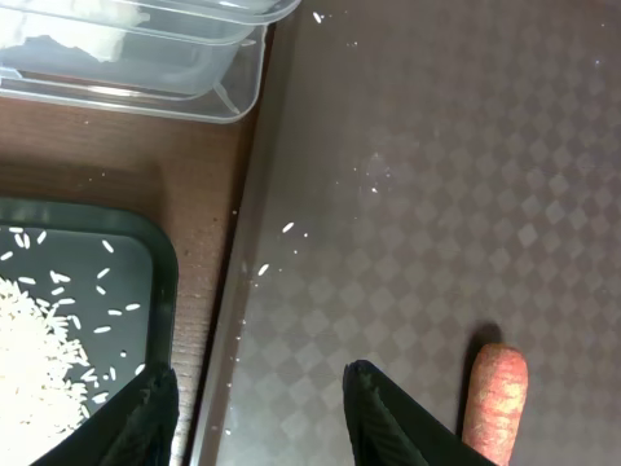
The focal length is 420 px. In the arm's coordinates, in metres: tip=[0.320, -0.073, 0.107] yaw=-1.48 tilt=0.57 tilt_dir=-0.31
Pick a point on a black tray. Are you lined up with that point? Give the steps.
Black tray: at (140, 280)
Spot straight below the gripper: (197, 315)
Gap right in the picture ≈ -0.028 m
Gap up in the picture ≈ 0.018 m
Picture right, in the arm's axes = (cos(yaw), sin(yaw)) = (cos(-1.48), sin(-1.48)) = (0.091, -0.996)
Picture up, in the arm's axes = (-sin(yaw), cos(yaw)) = (0.996, 0.091)
Move = gap right × picture right + gap up × picture up = -0.028 × (0.091, -0.996) + 0.018 × (0.996, 0.091) = (0.015, 0.030) m
New position = tip + move = (0.320, -0.073) + (0.015, 0.030) = (0.335, -0.043) m
Length of the move = √(0.015² + 0.030²) = 0.034 m
Lined up (within 0.02 m)? 0.034 ≥ 0.02, so no
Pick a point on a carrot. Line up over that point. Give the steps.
Carrot: at (500, 381)
Spot straight below the gripper: (197, 315)
Gap right in the picture ≈ 0.155 m
Gap up in the picture ≈ -0.034 m
Picture right, in the arm's axes = (cos(yaw), sin(yaw)) = (cos(-1.48), sin(-1.48)) = (0.091, -0.996)
Picture up, in the arm's axes = (-sin(yaw), cos(yaw)) = (0.996, 0.091)
Move = gap right × picture right + gap up × picture up = 0.155 × (0.091, -0.996) + (-0.034) × (0.996, 0.091) = (-0.020, -0.157) m
New position = tip + move = (0.320, -0.073) + (-0.020, -0.157) = (0.300, -0.230) m
Length of the move = √((-0.020)² + (-0.157)²) = 0.158 m
Lined up before moving (within 0.02 m)? 0.158 ≥ 0.02, so no
